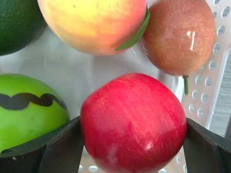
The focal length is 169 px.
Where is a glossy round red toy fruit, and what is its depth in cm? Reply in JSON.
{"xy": [126, 109], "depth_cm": 10.1}
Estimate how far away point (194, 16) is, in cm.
11.7
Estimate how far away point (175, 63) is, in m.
0.130
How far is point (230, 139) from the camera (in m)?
0.126
